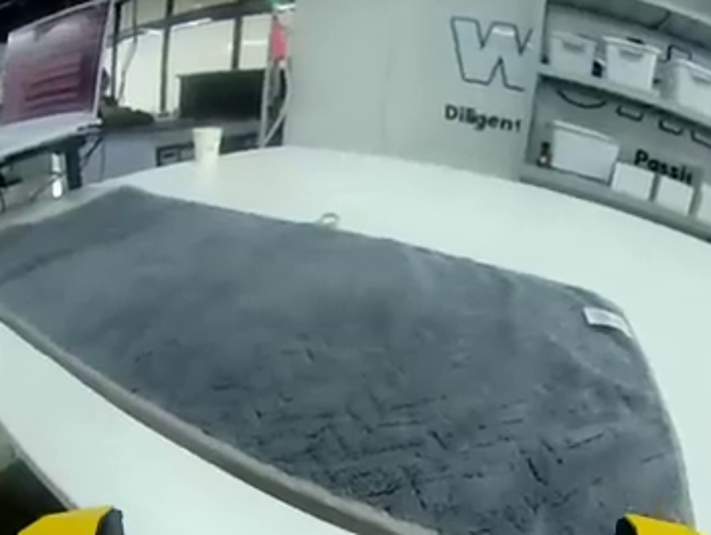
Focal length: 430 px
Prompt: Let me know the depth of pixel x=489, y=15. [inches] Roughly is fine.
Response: It's about 92 inches away.

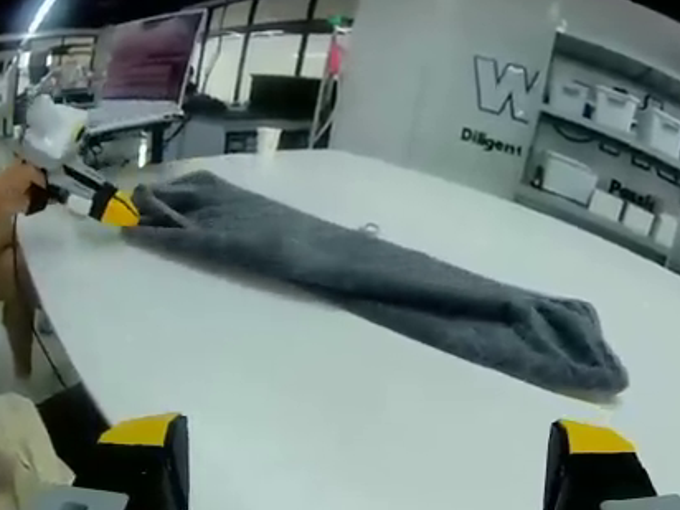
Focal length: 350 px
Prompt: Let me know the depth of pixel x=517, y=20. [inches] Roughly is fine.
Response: It's about 80 inches away.

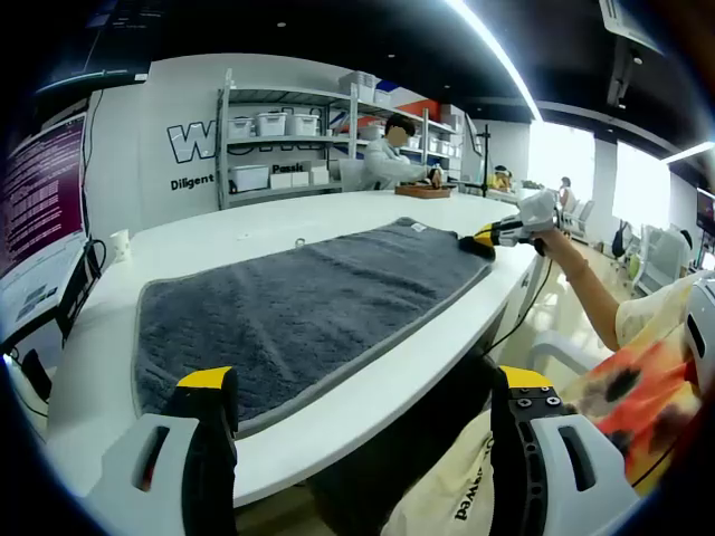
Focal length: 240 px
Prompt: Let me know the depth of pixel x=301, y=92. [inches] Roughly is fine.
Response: It's about 77 inches away.

